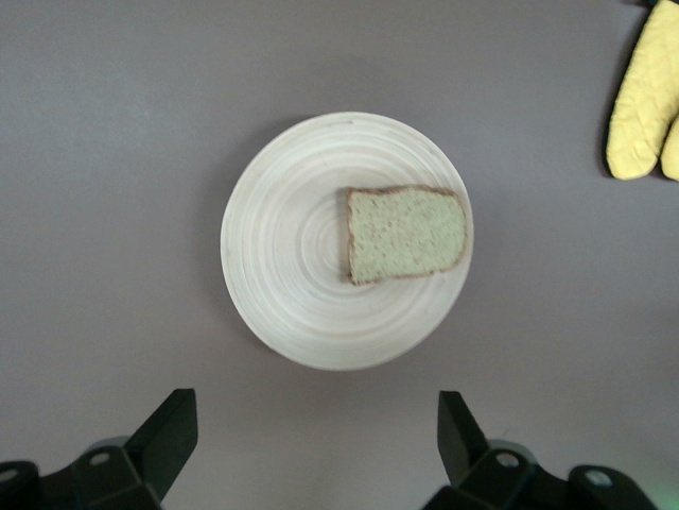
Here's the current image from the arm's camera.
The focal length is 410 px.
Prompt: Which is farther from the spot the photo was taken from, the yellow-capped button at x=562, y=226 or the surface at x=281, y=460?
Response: no yellow-capped button in this image

Prompt: Locate a plate with one point.
Response: x=285, y=244

